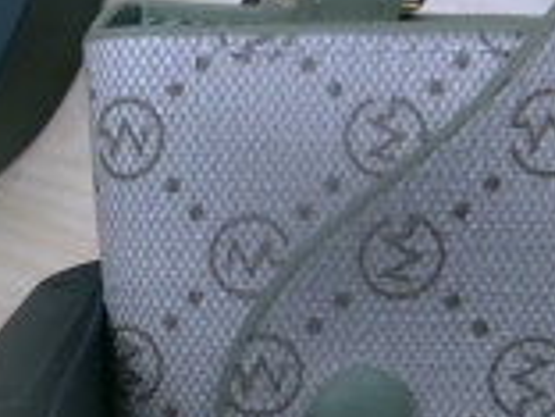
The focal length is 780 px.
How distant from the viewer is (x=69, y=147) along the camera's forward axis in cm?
18.7

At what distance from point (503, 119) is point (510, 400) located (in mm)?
28

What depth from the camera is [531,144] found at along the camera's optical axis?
73 mm

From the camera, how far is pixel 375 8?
0.280 ft

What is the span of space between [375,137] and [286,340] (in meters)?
0.022

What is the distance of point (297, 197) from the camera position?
7.6 cm

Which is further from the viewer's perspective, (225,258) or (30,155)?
(30,155)

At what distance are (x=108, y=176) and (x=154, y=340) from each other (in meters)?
0.017

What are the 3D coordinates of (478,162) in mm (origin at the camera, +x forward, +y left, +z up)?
(74, -19, 4)

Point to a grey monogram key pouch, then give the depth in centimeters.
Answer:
(375,269), 7.5 centimeters

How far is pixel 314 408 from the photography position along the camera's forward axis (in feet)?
0.249

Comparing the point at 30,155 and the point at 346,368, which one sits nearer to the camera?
the point at 346,368

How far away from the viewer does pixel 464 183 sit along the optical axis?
74 millimetres

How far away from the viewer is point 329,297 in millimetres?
76

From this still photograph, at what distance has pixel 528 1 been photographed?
169 mm

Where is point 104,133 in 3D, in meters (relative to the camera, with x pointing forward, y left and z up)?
(0.079, 0.017, 0.007)

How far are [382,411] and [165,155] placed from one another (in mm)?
33
